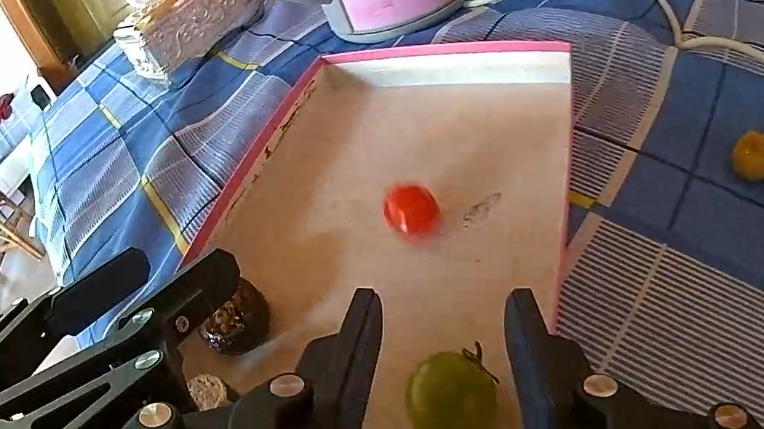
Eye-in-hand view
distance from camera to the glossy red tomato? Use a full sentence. The distance from the camera to the glossy red tomato is 21.9 centimeters.
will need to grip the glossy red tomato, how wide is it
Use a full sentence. The width of the glossy red tomato is 2.8 centimeters.
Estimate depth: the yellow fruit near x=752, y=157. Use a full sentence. The yellow fruit near x=752, y=157 has a depth from the camera of 19.8 centimeters.
